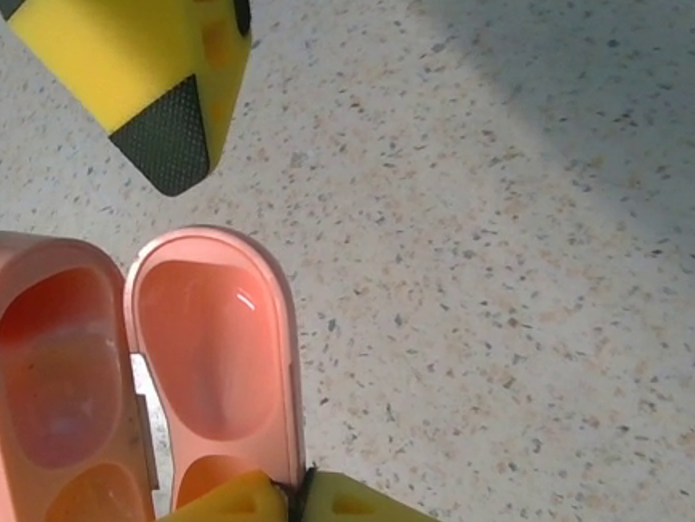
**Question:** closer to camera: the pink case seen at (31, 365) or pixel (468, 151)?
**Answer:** It looks like the pink case seen at (31, 365) is nearer.

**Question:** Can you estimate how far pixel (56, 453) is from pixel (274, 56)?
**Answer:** That's roughly 231 millimetres.

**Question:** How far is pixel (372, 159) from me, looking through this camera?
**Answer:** Pixel (372, 159) sits about 256 millimetres away.

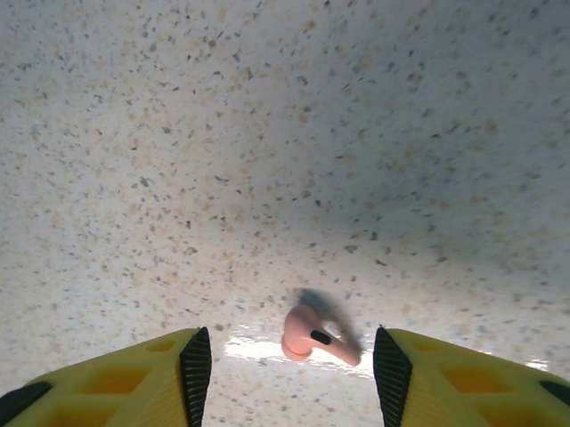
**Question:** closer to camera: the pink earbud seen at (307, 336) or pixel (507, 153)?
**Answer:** It looks like pixel (507, 153) is nearer.

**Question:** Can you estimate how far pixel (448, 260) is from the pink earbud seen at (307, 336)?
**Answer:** That's roughly 58 millimetres.

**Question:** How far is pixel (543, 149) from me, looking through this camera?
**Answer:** Pixel (543, 149) sits about 107 millimetres away.

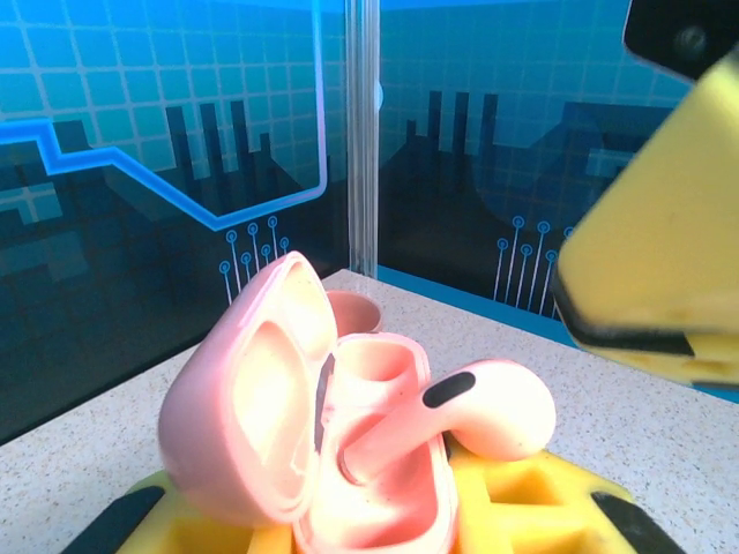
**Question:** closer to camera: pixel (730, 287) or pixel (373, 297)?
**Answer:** It looks like pixel (730, 287) is nearer.

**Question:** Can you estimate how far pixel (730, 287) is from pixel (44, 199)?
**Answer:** That's roughly 516 millimetres.

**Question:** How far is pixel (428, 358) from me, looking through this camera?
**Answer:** Pixel (428, 358) sits about 569 millimetres away.

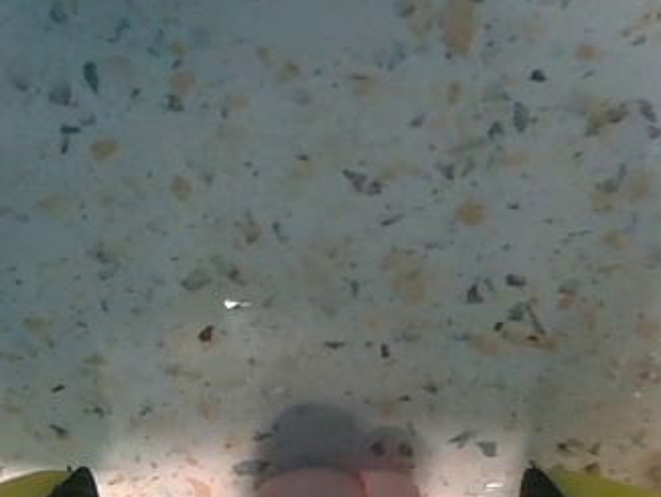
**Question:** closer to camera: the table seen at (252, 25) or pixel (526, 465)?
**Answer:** It looks like the table seen at (252, 25) is nearer.

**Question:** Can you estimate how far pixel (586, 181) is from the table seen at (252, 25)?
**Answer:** That's roughly 37 millimetres.

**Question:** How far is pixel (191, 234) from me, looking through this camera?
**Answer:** Pixel (191, 234) sits about 86 millimetres away.

